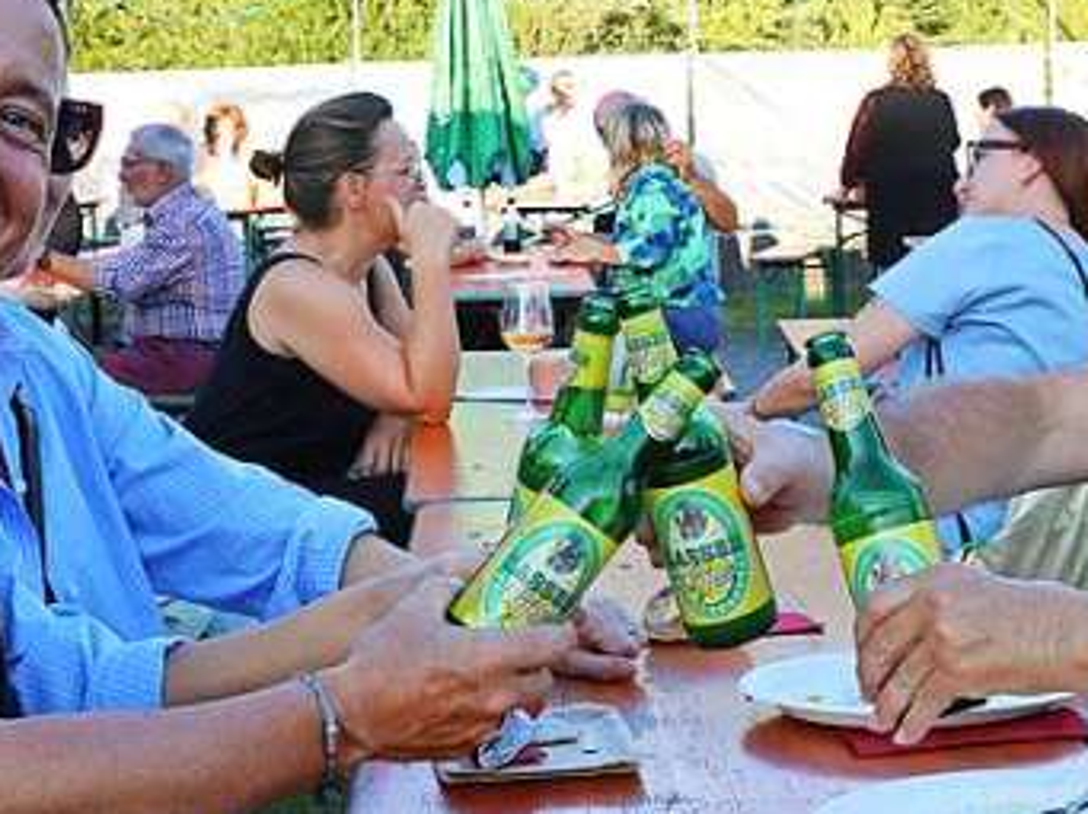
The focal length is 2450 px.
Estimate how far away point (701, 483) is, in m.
2.852
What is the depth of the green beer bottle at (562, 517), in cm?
247.9
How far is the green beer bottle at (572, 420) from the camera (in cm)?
259.6
